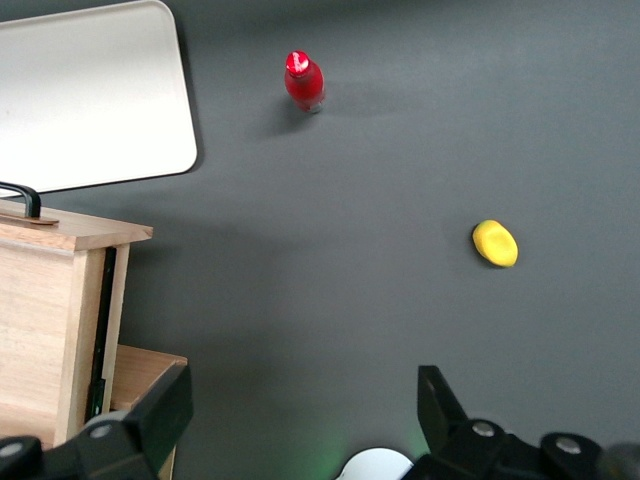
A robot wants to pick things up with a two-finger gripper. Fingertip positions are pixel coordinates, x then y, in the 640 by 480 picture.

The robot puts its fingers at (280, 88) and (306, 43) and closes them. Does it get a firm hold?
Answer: Yes

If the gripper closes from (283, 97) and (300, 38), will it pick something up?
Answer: Yes

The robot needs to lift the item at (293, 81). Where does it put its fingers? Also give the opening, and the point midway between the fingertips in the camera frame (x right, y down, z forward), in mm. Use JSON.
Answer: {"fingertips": [[275, 66], [326, 81]], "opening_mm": 65, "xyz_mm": [-29, -204, 472]}

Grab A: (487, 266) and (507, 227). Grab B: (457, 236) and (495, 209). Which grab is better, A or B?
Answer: A

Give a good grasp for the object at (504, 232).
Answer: [[469, 260], [514, 230]]

